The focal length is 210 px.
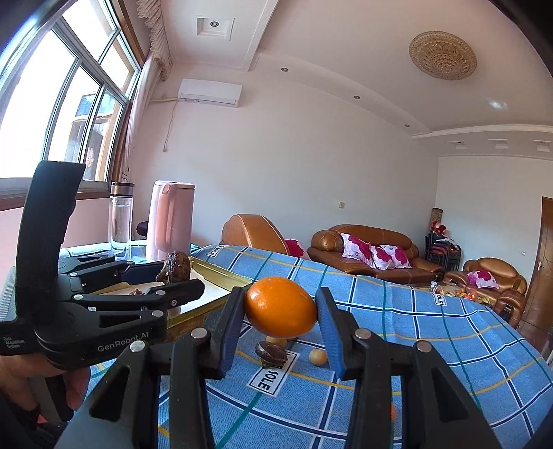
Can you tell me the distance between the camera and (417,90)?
6.196 ft

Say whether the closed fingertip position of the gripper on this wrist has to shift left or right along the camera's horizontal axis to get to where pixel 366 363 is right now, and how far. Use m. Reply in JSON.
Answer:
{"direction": "right", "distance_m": 0.027}

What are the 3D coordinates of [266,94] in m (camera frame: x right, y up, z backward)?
(-0.169, 1.917, -2.369)

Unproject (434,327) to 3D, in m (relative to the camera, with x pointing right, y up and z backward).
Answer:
(0.323, -0.186, -0.325)

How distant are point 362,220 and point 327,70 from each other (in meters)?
2.287

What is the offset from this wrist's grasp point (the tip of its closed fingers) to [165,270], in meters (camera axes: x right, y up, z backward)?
(-0.098, 0.008, -0.032)

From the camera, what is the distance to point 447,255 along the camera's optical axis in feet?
9.237

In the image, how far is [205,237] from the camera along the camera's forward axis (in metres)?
2.540

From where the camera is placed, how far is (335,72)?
6.829 ft

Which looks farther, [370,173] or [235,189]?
[370,173]

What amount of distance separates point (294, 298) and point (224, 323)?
4.0cm

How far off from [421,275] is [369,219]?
1.218m

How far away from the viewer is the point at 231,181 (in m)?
2.502

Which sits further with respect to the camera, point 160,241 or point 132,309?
point 160,241

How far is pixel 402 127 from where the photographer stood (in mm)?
3027

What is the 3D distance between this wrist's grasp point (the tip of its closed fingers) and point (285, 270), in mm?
395

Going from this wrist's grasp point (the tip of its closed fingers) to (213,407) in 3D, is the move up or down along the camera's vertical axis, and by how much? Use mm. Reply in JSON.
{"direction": "down", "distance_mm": 135}

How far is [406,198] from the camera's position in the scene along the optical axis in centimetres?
332.7

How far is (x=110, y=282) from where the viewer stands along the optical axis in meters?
0.138

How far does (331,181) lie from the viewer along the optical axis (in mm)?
2875

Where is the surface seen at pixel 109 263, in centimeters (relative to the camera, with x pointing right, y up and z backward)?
(-14.9, -2.3, -14.2)

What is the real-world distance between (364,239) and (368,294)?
2.613 metres

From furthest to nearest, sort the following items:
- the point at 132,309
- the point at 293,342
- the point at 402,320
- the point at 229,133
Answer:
the point at 229,133
the point at 402,320
the point at 293,342
the point at 132,309

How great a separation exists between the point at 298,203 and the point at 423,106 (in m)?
2.545

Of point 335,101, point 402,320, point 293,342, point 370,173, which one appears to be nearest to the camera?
point 293,342

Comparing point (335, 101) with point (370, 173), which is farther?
point (370, 173)

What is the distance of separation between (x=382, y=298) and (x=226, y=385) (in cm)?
36.8
